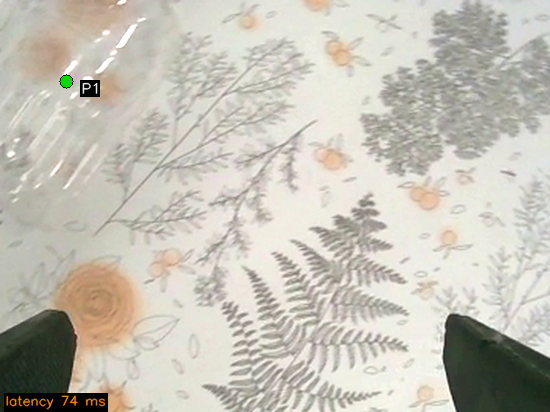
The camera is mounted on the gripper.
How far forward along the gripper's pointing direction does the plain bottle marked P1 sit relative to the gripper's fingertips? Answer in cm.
20.1
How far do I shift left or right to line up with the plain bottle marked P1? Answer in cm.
10.6 left
